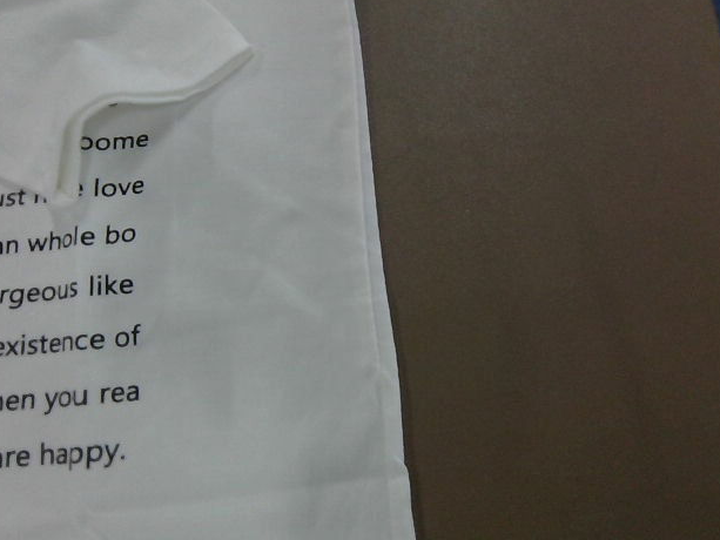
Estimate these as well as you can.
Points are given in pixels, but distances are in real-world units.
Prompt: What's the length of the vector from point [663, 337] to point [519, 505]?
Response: ~86 millimetres

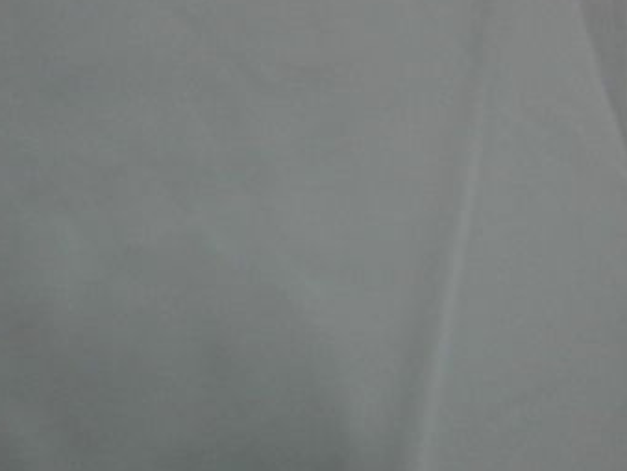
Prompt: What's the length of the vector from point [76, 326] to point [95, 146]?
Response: ~42 millimetres

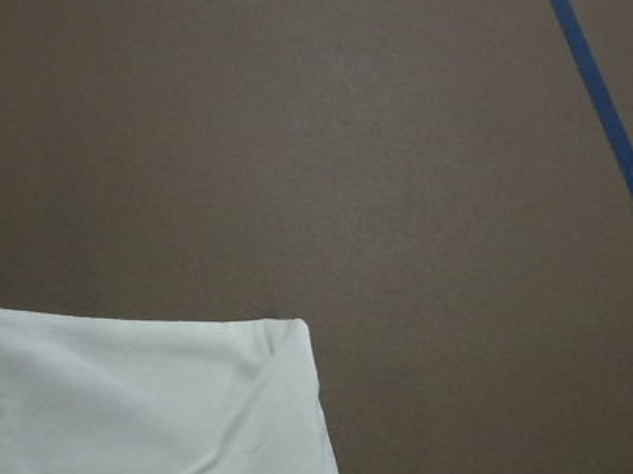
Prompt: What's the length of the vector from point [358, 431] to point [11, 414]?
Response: ~142 millimetres

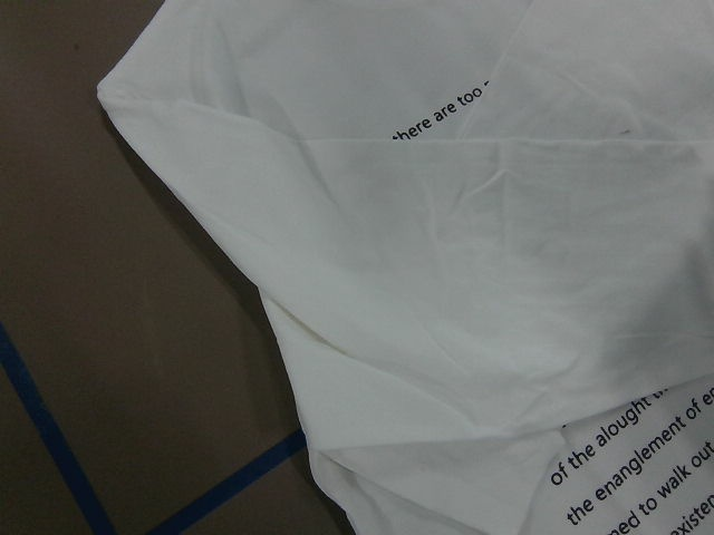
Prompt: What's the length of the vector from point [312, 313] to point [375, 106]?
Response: ~146 millimetres

